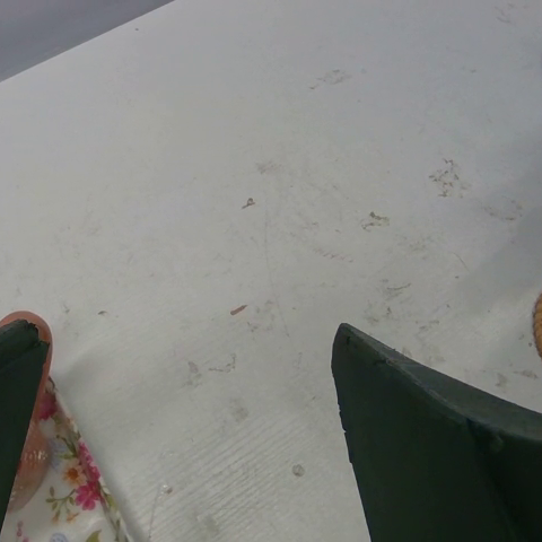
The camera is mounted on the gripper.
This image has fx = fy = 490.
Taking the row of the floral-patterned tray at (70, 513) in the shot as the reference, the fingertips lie above it.
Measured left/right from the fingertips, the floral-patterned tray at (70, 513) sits 0.070 m left.
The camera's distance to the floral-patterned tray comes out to 0.285 m.
